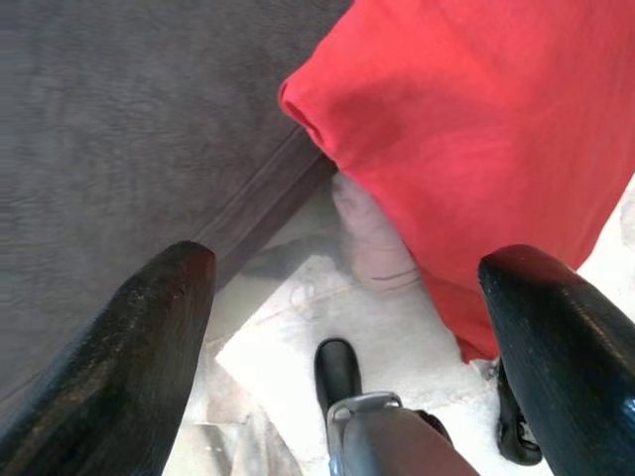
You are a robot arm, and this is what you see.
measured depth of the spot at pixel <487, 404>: 64 centimetres
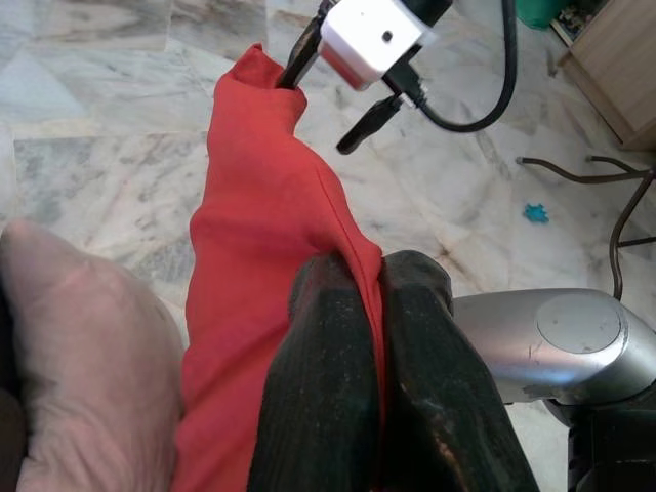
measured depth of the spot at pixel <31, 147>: 91 centimetres
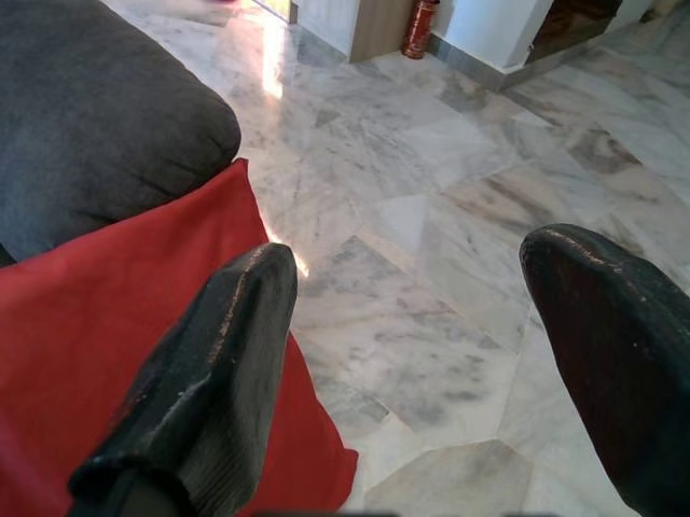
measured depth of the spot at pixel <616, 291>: 7 centimetres
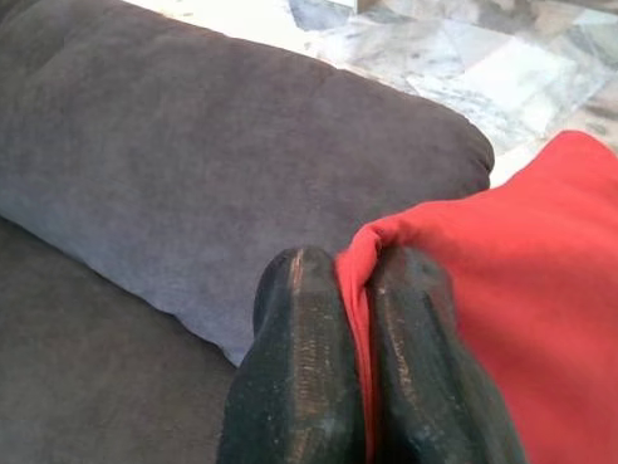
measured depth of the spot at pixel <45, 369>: 38 centimetres
